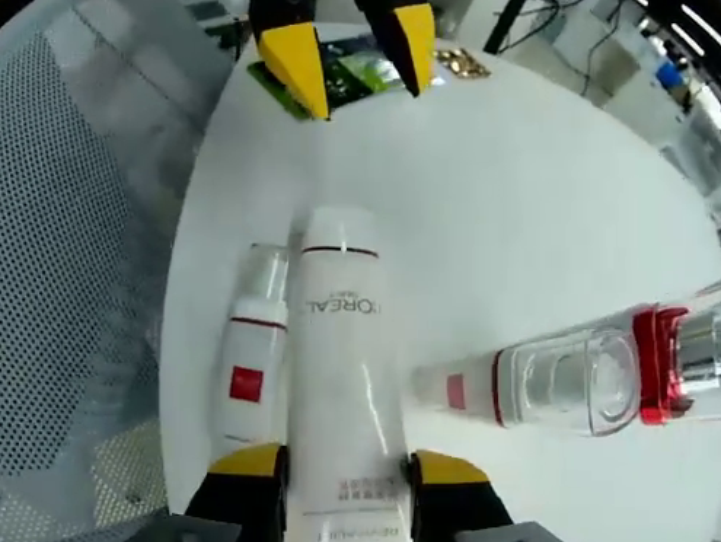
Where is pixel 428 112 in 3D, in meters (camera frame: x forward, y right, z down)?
(0.249, 0.061, -0.144)

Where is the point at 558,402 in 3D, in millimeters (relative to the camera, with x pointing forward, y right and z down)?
(66, 54, 34)

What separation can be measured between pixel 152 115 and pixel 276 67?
0.607 ft

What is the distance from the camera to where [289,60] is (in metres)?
0.101

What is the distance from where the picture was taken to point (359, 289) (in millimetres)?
140

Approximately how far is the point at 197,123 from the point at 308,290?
191 mm

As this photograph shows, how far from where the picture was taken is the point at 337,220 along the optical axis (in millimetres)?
157

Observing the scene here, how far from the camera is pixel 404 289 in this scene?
0.186 metres

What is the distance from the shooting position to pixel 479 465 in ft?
0.509

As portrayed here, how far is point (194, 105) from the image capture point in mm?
218

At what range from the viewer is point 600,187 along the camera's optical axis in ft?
0.900

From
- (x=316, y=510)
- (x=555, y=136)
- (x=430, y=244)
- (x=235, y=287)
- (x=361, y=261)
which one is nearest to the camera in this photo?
(x=316, y=510)

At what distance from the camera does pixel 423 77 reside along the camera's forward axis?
12.1 cm

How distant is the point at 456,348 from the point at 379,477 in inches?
4.11

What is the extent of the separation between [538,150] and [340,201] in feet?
0.727

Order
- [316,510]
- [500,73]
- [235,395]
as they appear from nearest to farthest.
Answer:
[316,510]
[235,395]
[500,73]

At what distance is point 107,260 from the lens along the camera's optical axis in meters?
0.162

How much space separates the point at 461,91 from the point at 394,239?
0.207m

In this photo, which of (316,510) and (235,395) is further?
(235,395)

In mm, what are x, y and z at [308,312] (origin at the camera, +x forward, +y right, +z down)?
(132, -23, 18)

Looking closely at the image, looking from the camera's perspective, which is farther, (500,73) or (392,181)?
(500,73)

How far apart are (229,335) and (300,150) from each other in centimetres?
14.2

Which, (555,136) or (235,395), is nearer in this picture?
(235,395)
